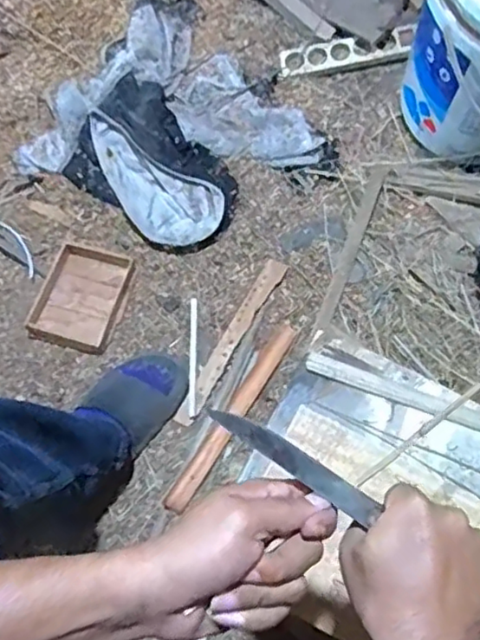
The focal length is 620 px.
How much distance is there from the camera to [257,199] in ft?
3.520

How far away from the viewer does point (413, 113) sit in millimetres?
1103

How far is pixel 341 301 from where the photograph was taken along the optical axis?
969 millimetres

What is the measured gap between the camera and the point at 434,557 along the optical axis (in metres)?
0.346

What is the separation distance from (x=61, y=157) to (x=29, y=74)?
0.229 metres

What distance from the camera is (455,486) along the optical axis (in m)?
0.648

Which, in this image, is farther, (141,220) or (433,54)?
(141,220)

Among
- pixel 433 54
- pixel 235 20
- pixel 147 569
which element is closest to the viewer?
pixel 147 569

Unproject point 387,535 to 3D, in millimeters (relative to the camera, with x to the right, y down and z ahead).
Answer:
(90, 131, 360)

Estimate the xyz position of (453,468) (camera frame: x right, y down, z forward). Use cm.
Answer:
(24.6, 17.1, 67.9)

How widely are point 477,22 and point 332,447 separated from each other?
60.2 centimetres

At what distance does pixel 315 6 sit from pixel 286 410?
91.8cm

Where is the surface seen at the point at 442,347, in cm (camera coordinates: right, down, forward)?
(31.6, 4.3, 93.4)

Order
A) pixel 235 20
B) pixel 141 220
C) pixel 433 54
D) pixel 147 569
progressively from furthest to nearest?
1. pixel 235 20
2. pixel 141 220
3. pixel 433 54
4. pixel 147 569

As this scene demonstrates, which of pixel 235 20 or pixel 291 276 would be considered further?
pixel 235 20

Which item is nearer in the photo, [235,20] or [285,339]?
[285,339]

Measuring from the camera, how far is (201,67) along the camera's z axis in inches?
46.70

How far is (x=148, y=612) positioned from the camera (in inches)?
13.70

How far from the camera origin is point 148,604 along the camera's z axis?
1.136 ft

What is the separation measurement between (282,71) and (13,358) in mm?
724

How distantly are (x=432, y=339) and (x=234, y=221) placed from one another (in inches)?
15.23

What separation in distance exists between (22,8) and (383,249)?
786 millimetres

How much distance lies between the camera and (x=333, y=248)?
101.8cm
